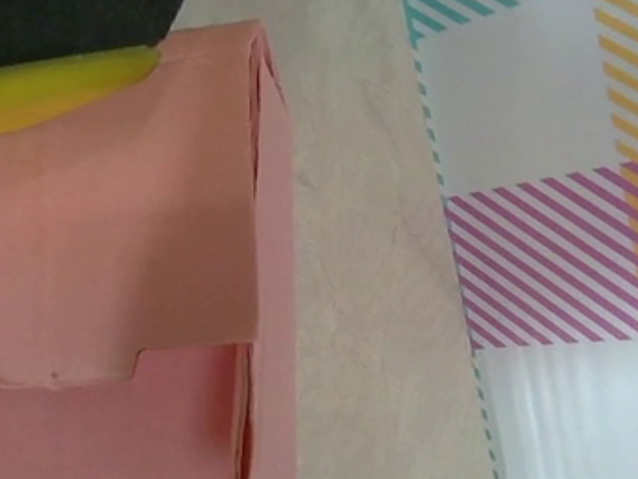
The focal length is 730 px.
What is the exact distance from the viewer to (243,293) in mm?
94

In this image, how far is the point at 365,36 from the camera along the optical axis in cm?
34.7

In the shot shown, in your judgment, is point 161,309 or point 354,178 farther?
point 354,178

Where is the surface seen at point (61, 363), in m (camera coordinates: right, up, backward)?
(-0.033, -0.016, -0.090)

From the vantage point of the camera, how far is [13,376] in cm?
8.9

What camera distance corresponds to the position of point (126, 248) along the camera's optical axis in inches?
3.67

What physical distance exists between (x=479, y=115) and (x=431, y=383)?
14.3 centimetres

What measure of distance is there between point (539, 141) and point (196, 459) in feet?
0.94

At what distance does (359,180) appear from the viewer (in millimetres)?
325

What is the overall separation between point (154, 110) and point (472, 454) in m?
0.33

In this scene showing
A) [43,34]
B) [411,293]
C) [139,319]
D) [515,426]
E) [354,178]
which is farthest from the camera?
[515,426]

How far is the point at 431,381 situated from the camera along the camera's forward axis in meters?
0.35

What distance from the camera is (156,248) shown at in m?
0.09

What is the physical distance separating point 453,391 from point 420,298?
5.5 cm

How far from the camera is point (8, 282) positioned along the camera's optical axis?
9.2cm

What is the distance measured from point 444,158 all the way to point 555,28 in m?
0.08

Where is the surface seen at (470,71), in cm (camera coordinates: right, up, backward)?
(7.7, 8.6, -39.7)

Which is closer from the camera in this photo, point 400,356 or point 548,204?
point 400,356

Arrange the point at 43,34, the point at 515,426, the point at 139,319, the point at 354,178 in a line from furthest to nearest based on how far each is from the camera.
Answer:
1. the point at 515,426
2. the point at 354,178
3. the point at 139,319
4. the point at 43,34

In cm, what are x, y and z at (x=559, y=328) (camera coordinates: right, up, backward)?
(12.4, -4.7, -39.6)

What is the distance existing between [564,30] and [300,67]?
147 mm

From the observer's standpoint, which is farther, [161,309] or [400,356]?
[400,356]

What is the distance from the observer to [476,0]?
39.0 centimetres
